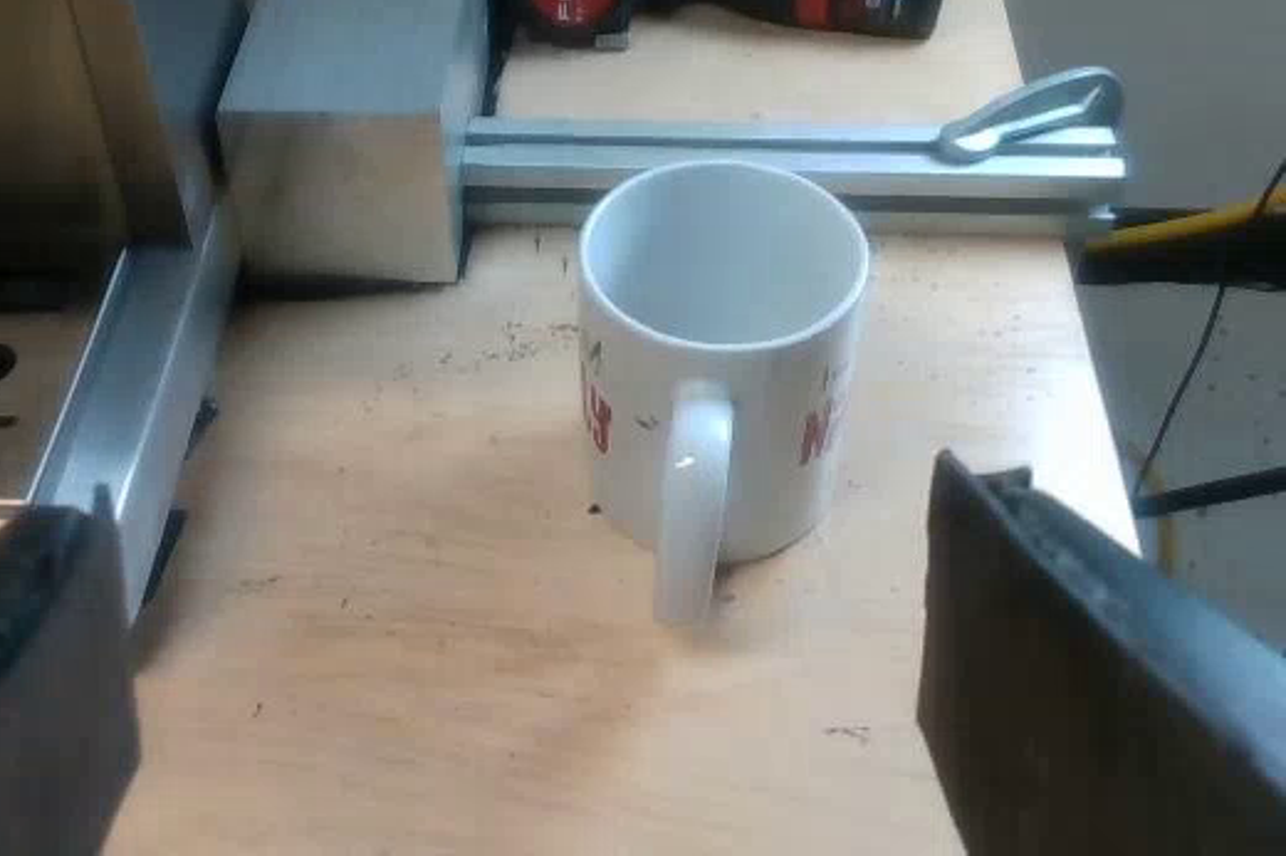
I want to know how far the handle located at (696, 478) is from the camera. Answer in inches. The depth is 15.3 inches.
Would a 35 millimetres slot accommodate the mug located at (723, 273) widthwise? No.
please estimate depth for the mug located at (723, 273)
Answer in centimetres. It's about 47.5 centimetres away.
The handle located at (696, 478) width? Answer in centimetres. Something like 1.7 centimetres.
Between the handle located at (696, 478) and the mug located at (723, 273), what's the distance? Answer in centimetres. The distance is about 10.2 centimetres.
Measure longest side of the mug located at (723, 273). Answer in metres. around 0.119 metres
